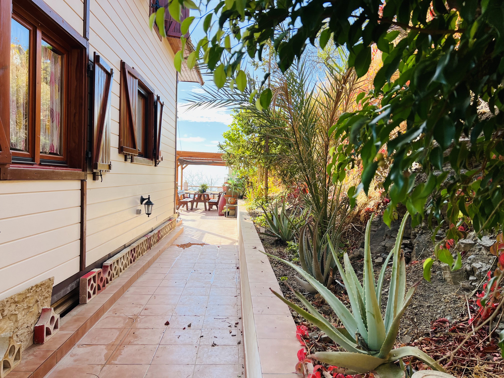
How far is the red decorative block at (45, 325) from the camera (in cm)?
217.2
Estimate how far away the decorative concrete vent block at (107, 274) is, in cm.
320.5
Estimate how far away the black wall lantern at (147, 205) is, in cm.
463.3
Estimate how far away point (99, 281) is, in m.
3.051
